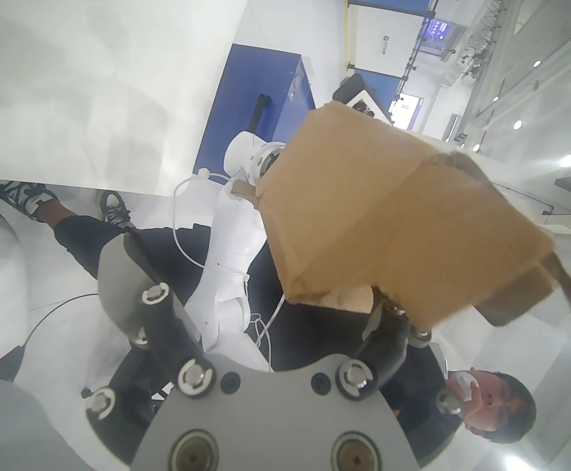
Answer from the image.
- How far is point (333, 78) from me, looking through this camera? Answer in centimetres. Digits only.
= 377.9
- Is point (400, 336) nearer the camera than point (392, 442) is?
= No.
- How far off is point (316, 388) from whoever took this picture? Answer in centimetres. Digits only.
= 6.0
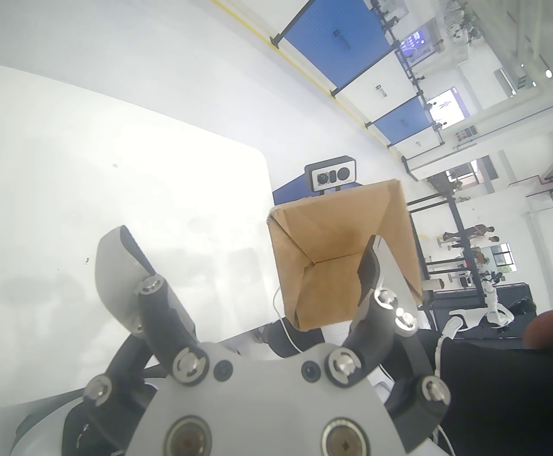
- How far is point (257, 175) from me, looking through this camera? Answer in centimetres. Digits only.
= 74.3
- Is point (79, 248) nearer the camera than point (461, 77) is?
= Yes.
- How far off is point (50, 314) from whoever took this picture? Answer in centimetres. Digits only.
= 30.6
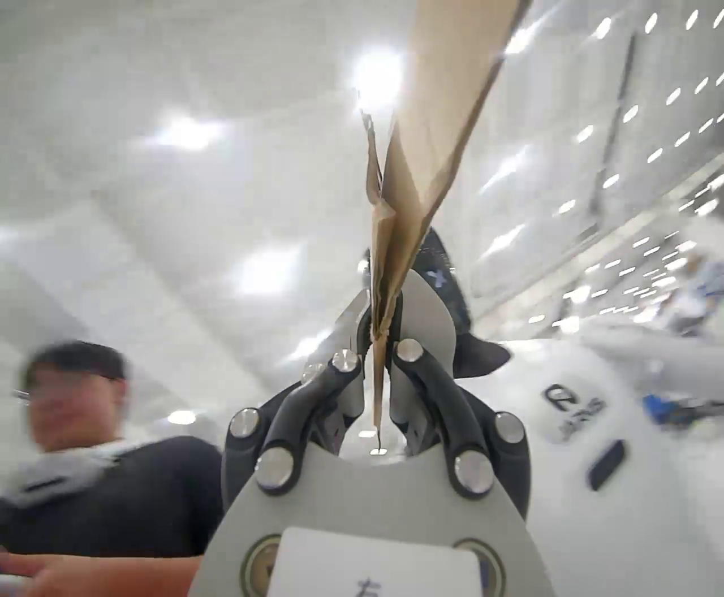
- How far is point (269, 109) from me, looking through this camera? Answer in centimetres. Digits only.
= 312.1
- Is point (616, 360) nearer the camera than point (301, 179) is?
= Yes.
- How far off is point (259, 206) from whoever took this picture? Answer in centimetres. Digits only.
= 358.8
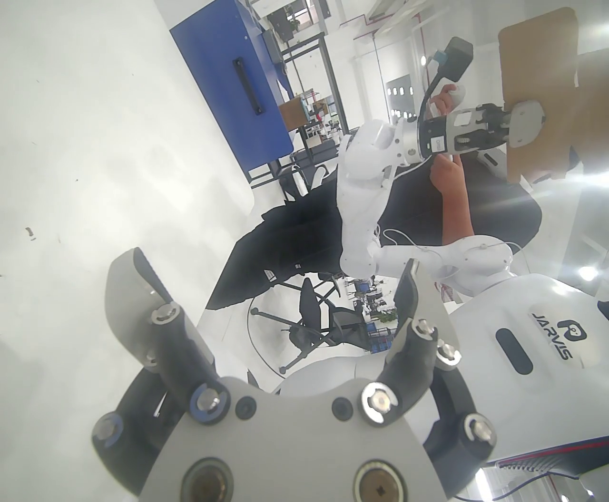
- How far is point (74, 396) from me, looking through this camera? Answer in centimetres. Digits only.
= 17.5
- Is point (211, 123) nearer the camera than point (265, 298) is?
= Yes.
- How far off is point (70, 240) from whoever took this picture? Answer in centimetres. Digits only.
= 20.8
